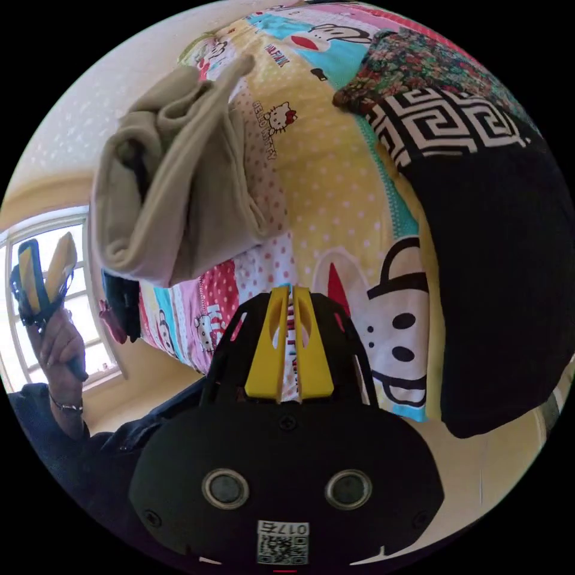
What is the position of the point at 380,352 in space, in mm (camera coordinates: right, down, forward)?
(98, 61, 155)

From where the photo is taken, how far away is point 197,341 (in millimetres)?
317

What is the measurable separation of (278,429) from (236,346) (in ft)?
0.14

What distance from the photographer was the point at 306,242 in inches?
6.81

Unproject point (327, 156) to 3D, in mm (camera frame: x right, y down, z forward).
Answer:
(42, -142, 135)

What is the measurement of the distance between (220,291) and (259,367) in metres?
0.21

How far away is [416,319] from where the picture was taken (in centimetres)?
13.0

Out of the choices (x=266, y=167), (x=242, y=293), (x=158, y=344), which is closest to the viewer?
(x=266, y=167)

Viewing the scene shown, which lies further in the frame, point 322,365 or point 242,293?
point 242,293

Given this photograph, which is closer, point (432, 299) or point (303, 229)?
point (432, 299)

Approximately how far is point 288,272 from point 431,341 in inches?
6.57

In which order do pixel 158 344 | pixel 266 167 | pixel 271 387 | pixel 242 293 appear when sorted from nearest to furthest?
pixel 271 387 < pixel 266 167 < pixel 242 293 < pixel 158 344

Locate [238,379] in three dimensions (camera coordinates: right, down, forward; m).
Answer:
(-0.020, 0.035, 0.063)

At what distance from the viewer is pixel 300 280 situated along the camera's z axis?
0.18 meters

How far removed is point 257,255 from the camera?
209 millimetres

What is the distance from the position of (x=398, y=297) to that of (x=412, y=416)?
6.29 inches

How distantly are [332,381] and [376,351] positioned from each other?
12.5 cm

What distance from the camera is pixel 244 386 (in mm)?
62

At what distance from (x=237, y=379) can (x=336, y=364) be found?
4.3cm

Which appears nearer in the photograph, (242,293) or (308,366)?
(308,366)

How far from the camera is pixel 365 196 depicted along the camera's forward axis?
0.13m

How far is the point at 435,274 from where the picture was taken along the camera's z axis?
0.11 metres

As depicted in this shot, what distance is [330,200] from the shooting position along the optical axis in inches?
5.90
